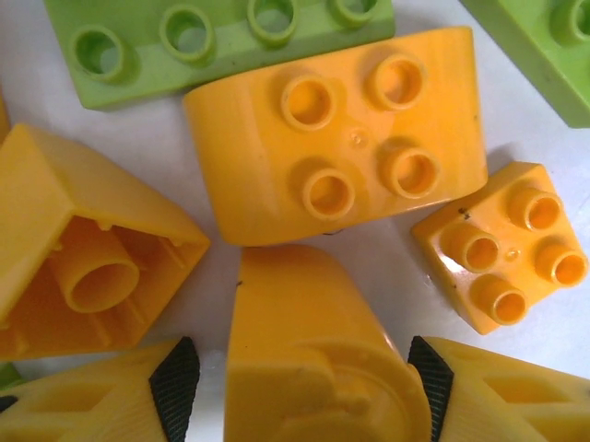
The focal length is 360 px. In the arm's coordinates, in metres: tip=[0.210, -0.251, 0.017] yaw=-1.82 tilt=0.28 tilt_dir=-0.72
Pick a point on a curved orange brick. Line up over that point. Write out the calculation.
Curved orange brick: pixel (336, 138)
Spot straight below the gripper: (300, 351)
Offset right in the image: about 0.005 m
Offset up in the image: about 0.054 m
Image right, in the arm's axes = (cos(yaw), sin(yaw)) = (cos(-1.82), sin(-1.82)) = (-0.247, -0.969)
Image up, in the arm's axes = (-sin(yaw), cos(yaw)) = (0.969, -0.247)
Move = offset right * image right + offset up * image up = 0.005 * (-0.247, -0.969) + 0.054 * (0.969, -0.247) = (0.051, -0.018) m
Goal = tip + move = (0.210, -0.251) + (0.051, -0.018) = (0.261, -0.269) m
Length of the move = sqrt(0.051^2 + (-0.018)^2) = 0.054 m
Lined up before the move (within 0.02 m)? 0.054 >= 0.02, so no
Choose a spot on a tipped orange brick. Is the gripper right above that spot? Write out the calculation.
Tipped orange brick: pixel (88, 267)
Spot straight below the gripper: (300, 351)
Offset right in the image: about -0.039 m
Offset up in the image: about 0.033 m
Image right, in the arm's axes = (cos(yaw), sin(yaw)) = (cos(-1.82), sin(-1.82)) = (-0.247, -0.969)
Image up, in the arm's axes = (-sin(yaw), cos(yaw)) = (0.969, -0.247)
Move = offset right * image right + offset up * image up = -0.039 * (-0.247, -0.969) + 0.033 * (0.969, -0.247) = (0.042, 0.030) m
Goal = tip + move = (0.210, -0.251) + (0.042, 0.030) = (0.252, -0.221) m
Length of the move = sqrt(0.042^2 + 0.030^2) = 0.052 m
Lined up (within 0.02 m)? 0.052 >= 0.02, so no
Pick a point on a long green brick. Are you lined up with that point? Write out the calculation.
Long green brick: pixel (221, 37)
Spot straight below the gripper: (300, 351)
Offset right in the image: about -0.016 m
Offset up in the image: about 0.073 m
Image right, in the arm's axes = (cos(yaw), sin(yaw)) = (cos(-1.82), sin(-1.82)) = (-0.247, -0.969)
Image up, in the arm's axes = (-sin(yaw), cos(yaw)) = (0.969, -0.247)
Move = offset right * image right + offset up * image up = -0.016 * (-0.247, -0.969) + 0.073 * (0.969, -0.247) = (0.075, -0.003) m
Goal = tip + move = (0.210, -0.251) + (0.075, -0.003) = (0.285, -0.254) m
Length of the move = sqrt(0.075^2 + (-0.003)^2) = 0.075 m
Lined up (within 0.02 m)? 0.075 >= 0.02, so no
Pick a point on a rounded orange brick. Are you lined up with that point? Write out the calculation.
Rounded orange brick: pixel (304, 304)
Spot straight below the gripper: (300, 351)
Offset right in the image: about -0.003 m
Offset up in the image: about 0.027 m
Image right, in the arm's axes = (cos(yaw), sin(yaw)) = (cos(-1.82), sin(-1.82)) = (-0.247, -0.969)
Image up, in the arm's axes = (-sin(yaw), cos(yaw)) = (0.969, -0.247)
Move = offset right * image right + offset up * image up = -0.003 * (-0.247, -0.969) + 0.027 * (0.969, -0.247) = (0.027, -0.004) m
Goal = tip + move = (0.210, -0.251) + (0.027, -0.004) = (0.237, -0.255) m
Length of the move = sqrt(0.027^2 + (-0.004)^2) = 0.027 m
Lined up (within 0.02 m)? 0.027 >= 0.02, so no
